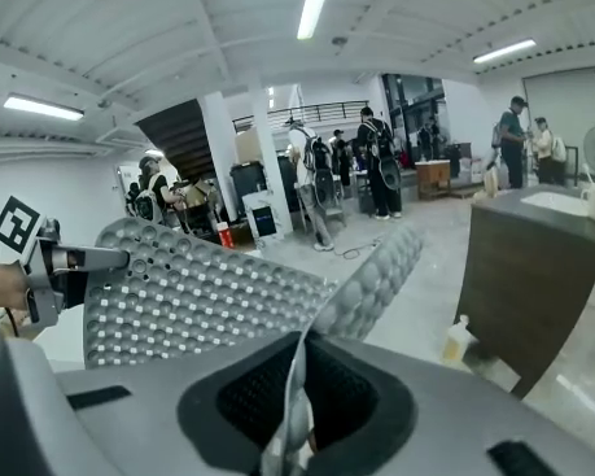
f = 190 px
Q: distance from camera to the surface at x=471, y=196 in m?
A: 3.13 meters
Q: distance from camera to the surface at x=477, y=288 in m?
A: 0.57 meters
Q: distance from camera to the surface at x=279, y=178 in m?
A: 3.02 meters
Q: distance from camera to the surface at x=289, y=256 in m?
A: 2.40 meters
